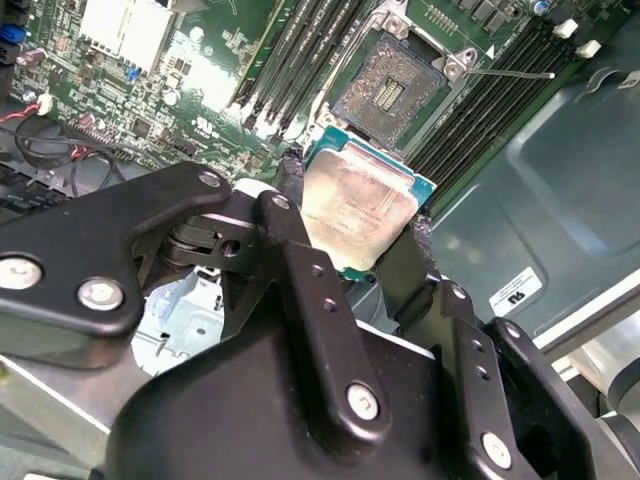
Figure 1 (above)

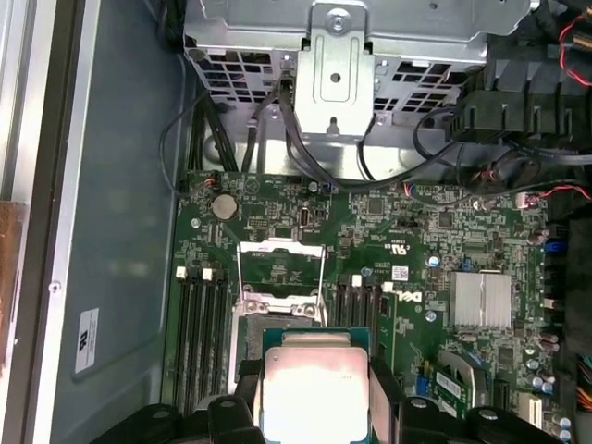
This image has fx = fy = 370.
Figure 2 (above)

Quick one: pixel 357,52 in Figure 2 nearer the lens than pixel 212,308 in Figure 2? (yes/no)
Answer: Yes.
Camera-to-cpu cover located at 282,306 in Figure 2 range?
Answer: It's 28.8 cm away.
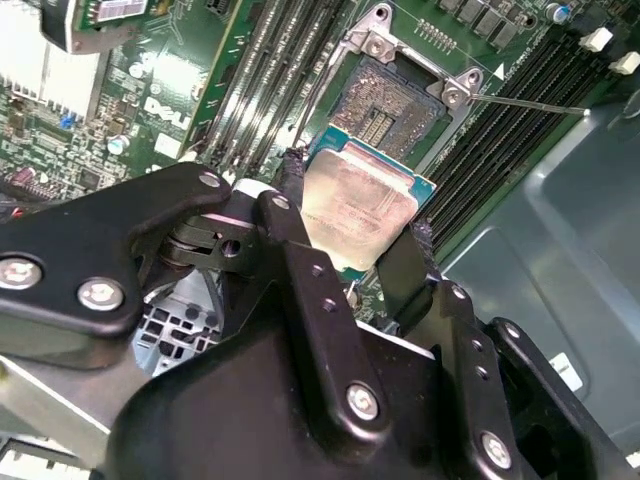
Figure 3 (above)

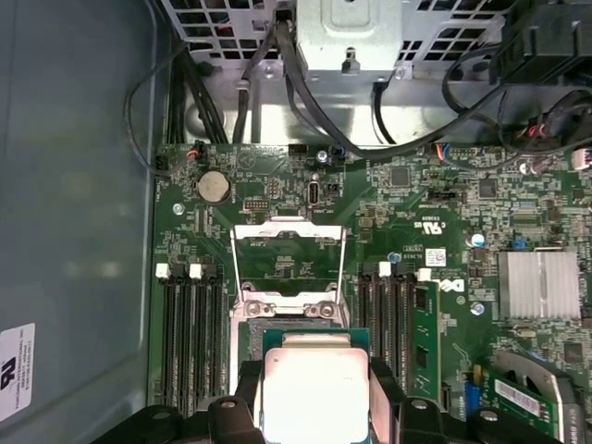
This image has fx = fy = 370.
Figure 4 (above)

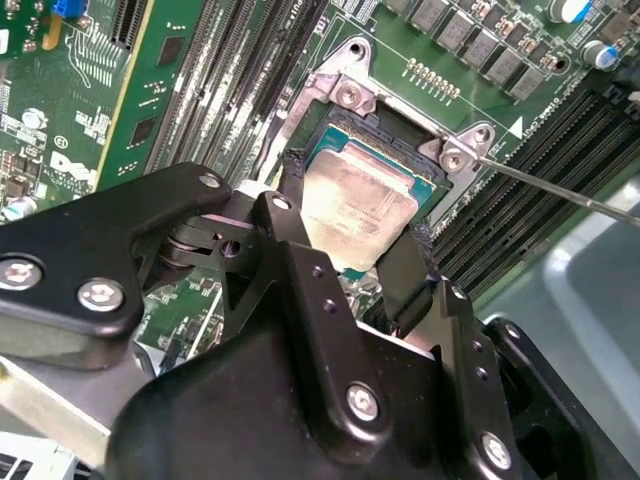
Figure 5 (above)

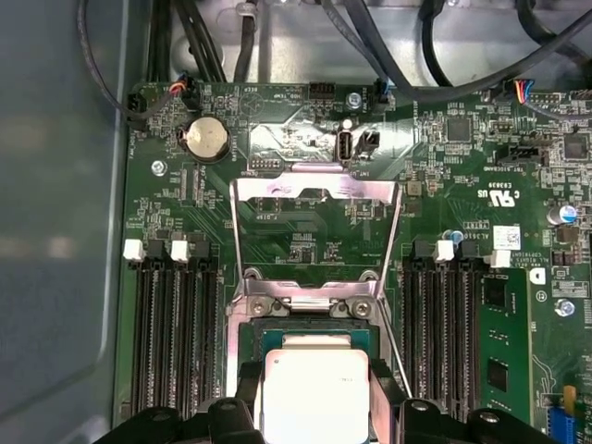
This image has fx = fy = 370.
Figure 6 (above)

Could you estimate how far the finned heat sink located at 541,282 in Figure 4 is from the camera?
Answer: Maybe 22.6 cm.
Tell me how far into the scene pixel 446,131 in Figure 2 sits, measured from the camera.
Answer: Roughly 25.9 cm.
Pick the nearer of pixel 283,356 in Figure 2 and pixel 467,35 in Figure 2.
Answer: Pretty sure it's pixel 283,356 in Figure 2.
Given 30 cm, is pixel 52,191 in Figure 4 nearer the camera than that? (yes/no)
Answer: Yes.
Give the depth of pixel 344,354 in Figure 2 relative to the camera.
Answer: Around 14.9 cm.
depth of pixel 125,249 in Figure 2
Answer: Looks like 22.1 cm.
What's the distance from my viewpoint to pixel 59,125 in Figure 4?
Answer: About 14.7 cm.
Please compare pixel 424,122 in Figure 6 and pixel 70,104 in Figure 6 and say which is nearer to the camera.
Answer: Pixel 70,104 in Figure 6 is closer to the camera.
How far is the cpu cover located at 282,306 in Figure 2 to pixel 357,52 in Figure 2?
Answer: I'd say 18.8 cm.
